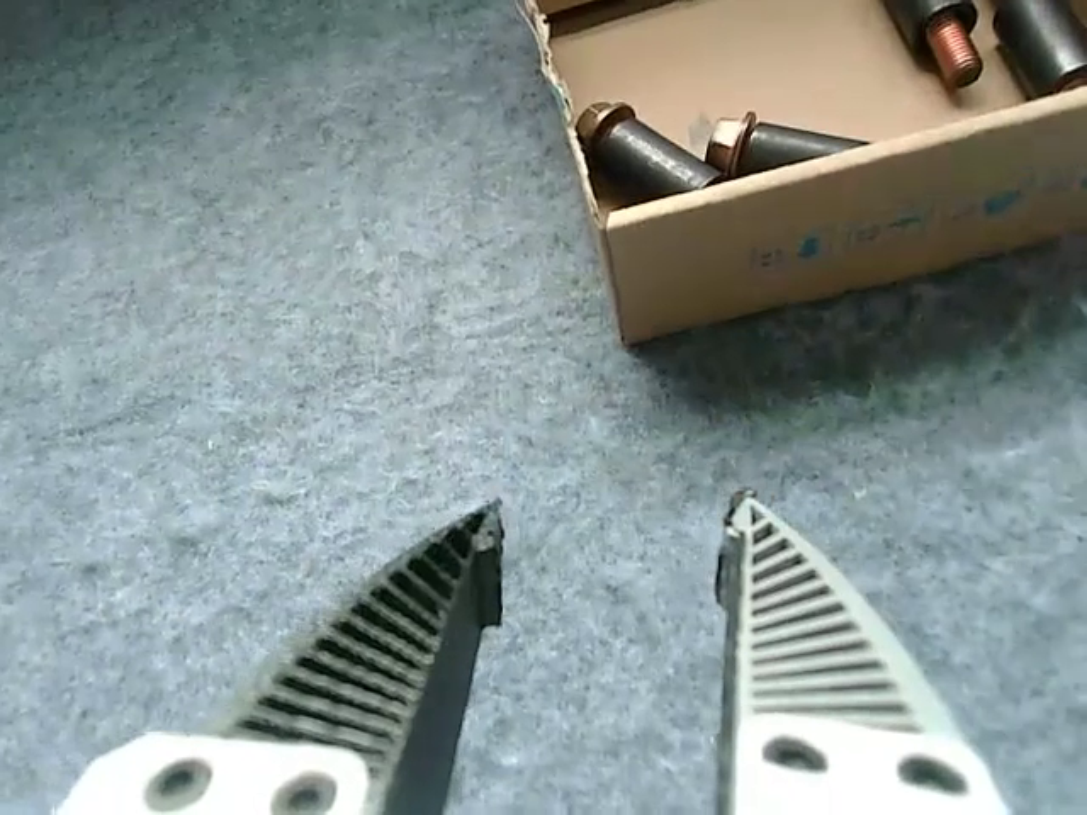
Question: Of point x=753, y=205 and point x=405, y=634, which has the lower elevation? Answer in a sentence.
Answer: The one that's lower is point x=753, y=205.

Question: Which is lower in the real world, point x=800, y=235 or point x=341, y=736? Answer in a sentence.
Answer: The one that's lower is point x=800, y=235.

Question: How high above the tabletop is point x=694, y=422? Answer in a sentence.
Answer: Point x=694, y=422 is 0.0 cm above the tabletop.

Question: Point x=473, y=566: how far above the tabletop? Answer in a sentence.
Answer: Relative to the tabletop, the height of point x=473, y=566 is 6.9 cm.

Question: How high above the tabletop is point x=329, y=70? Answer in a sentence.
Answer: Measured up from the tabletop, point x=329, y=70 is at 0.0 cm.

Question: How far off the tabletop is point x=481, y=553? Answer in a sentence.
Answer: Measured up from the tabletop, point x=481, y=553 is at 7.0 cm.

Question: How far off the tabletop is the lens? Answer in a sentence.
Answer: The lens's height over the tabletop is 17.8 cm.

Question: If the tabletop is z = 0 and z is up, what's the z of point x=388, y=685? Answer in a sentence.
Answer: Relative to the tabletop, the height of point x=388, y=685 is 8.8 cm.

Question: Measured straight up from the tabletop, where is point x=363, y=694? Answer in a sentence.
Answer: Point x=363, y=694 is 9.0 cm above the tabletop.

